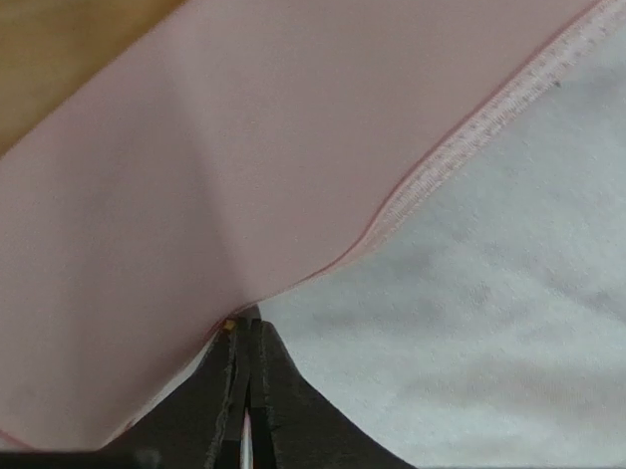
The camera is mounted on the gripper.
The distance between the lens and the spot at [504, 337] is 16.7 centimeters.
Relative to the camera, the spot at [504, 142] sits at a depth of 15.2 centimeters.
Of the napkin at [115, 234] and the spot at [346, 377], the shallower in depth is the napkin at [115, 234].
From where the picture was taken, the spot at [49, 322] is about 14.0 centimeters away.
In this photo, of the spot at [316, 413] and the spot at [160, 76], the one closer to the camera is the spot at [316, 413].
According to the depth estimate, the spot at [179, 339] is 14.9 centimeters from the camera.
